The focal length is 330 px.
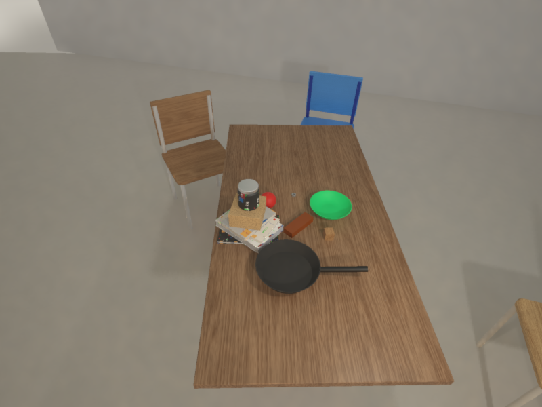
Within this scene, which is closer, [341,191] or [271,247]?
[271,247]

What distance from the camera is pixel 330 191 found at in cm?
154.5

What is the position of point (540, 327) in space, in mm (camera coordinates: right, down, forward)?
(1211, 556, 1499)

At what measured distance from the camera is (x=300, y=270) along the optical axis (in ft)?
4.120

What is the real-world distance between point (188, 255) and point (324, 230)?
4.200ft

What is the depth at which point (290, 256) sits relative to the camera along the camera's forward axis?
51.27 inches

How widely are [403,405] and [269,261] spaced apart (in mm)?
1101

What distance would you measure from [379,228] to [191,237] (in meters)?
1.473

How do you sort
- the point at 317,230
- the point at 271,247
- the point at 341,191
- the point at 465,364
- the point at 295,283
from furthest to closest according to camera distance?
the point at 465,364, the point at 341,191, the point at 317,230, the point at 271,247, the point at 295,283

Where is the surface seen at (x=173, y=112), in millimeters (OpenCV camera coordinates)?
(-671, -624, 2300)

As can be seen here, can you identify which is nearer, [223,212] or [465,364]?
[223,212]

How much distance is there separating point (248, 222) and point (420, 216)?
6.225ft

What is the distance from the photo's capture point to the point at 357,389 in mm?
1718

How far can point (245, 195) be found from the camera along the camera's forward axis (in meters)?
1.234

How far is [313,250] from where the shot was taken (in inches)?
50.18

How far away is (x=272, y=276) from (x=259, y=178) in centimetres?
58.8

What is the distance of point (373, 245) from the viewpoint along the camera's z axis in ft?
4.466

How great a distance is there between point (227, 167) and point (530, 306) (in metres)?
1.603

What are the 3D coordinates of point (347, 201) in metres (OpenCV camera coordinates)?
(0.347, -0.008, 1.504)

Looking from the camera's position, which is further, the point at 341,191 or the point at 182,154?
the point at 182,154

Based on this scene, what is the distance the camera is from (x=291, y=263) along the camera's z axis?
4.193ft

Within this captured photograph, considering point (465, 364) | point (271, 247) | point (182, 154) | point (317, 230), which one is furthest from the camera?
point (182, 154)

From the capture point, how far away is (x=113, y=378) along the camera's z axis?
1.726 m
